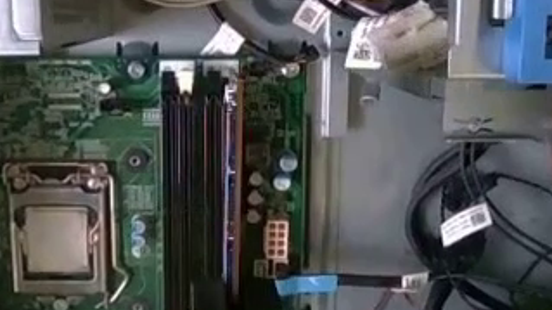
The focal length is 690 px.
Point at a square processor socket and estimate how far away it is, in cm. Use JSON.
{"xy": [63, 201], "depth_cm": 32.8}
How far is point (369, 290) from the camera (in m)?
0.352
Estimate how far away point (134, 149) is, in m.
0.328
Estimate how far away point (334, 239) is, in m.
0.352
